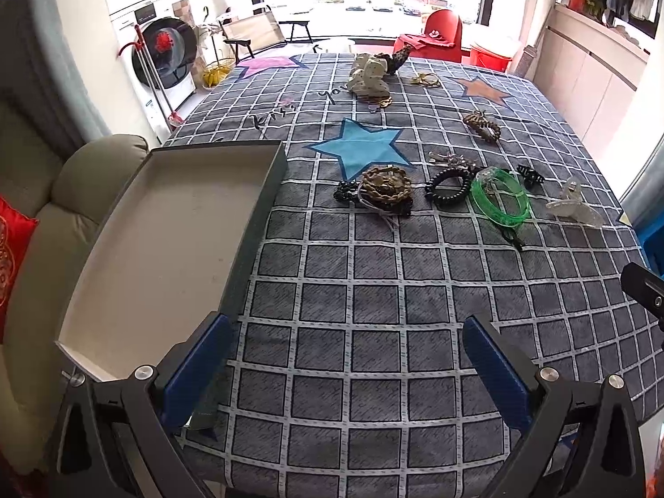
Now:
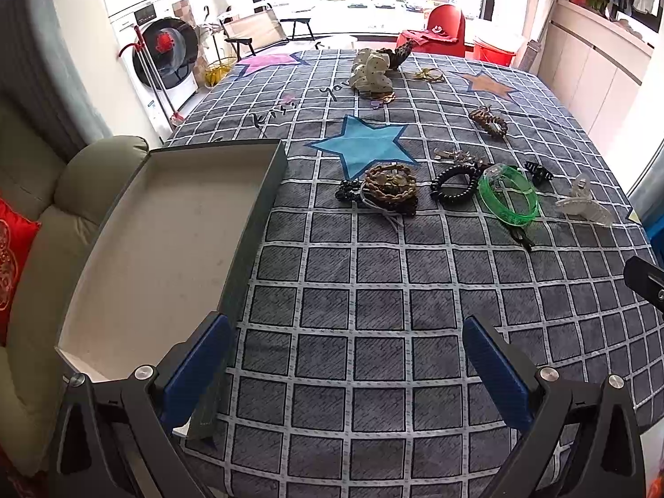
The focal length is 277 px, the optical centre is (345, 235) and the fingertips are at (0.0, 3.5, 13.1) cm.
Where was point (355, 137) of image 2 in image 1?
[353, 140]
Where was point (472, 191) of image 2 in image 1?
[465, 193]
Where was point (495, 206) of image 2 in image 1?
[487, 208]
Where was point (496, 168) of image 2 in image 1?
[488, 171]
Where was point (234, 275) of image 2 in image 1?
[236, 272]
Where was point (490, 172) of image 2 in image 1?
[482, 175]
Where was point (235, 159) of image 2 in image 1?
[236, 159]
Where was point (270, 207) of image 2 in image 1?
[271, 206]
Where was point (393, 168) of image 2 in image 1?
[389, 170]
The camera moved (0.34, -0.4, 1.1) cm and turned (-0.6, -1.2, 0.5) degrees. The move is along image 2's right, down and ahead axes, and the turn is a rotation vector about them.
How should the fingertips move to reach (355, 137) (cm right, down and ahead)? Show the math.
Same point in image 1: (353, 140)
Lens distortion: small
Without the rotation = (353, 140) rotated by (0.6, 1.2, -0.5) degrees = (358, 137)
Shift in x = 358 − 355 = 3 px, too small to triangulate
Depth ≈ 33.6 cm
Right of the camera ≈ 1.3 cm
Down from the camera ≈ -12.4 cm
From the fingertips = (right, down, depth) − fingertips = (1.3, -12.4, 33.6) − (0.0, 3.5, 13.1) = (1.3, -15.9, 20.5) cm
Between the fingers? no
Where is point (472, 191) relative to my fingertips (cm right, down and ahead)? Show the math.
Same point in image 1: (465, 193)
Lens distortion: small
Without the rotation = (465, 193) rotated by (0.6, 1.2, -0.5) degrees = (472, 189)
Shift in y = 189 − 191 = -2 px, too small to triangulate
Depth ≈ 27.0 cm
Right of the camera ≈ 13.5 cm
Down from the camera ≈ -4.7 cm
From the fingertips = (right, down, depth) − fingertips = (13.5, -4.7, 27.0) − (0.0, 3.5, 13.1) = (13.5, -8.2, 13.9) cm
Between the fingers? no
